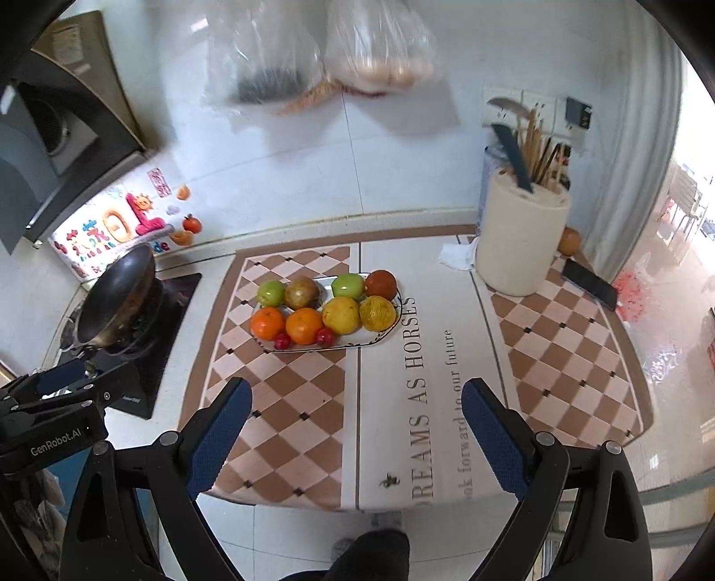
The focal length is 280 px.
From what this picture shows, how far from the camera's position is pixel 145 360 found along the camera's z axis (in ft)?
1.645

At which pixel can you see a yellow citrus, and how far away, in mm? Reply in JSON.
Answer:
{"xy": [342, 314], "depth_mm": 429}

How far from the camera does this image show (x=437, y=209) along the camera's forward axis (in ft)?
1.971

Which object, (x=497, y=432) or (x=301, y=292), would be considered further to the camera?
(x=301, y=292)

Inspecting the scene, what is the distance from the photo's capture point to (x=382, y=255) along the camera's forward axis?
59.0 centimetres

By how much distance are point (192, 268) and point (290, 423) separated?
1.788ft

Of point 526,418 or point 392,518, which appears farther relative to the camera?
point 392,518

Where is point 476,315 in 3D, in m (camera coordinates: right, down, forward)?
(0.216, 0.021, 0.463)

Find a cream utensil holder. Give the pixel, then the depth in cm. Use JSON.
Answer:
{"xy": [520, 237], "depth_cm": 37.8}

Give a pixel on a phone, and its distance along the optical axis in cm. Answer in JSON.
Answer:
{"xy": [589, 284], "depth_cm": 44.3}

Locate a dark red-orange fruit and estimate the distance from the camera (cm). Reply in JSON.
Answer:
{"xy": [381, 284], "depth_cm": 45.4}

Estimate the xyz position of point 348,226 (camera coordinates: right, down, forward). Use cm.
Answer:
(-1.7, -18.1, 63.3)

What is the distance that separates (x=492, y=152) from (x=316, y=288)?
42.9cm

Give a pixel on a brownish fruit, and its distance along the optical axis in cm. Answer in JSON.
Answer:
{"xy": [302, 292], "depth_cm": 47.2}

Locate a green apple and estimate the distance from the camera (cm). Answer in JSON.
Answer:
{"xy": [270, 292], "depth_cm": 48.2}

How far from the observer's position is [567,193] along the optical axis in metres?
0.337

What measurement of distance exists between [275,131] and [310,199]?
0.180m

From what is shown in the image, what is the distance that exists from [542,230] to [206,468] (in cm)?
47.3

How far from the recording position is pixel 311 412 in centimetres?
39.9

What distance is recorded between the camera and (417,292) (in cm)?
51.4

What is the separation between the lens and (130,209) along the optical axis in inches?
21.53

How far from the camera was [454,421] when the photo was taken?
0.357m

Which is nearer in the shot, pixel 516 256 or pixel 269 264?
pixel 516 256
